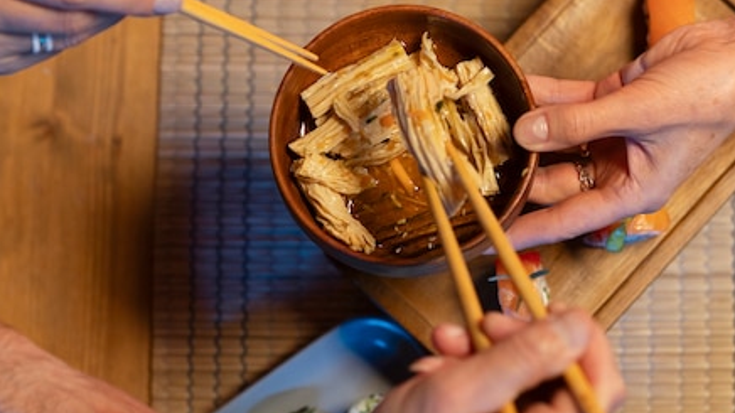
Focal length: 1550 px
1. The brown ceramic bowl at 449,53: how wide? Tell me briefly.
Best guess: 13.0 centimetres.
